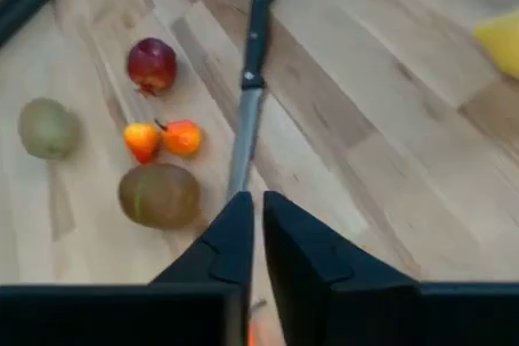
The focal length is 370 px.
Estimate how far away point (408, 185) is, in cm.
23.7
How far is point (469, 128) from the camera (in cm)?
23.2
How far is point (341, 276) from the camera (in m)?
0.059
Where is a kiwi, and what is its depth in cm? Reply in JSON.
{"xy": [46, 123], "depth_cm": 37.1}
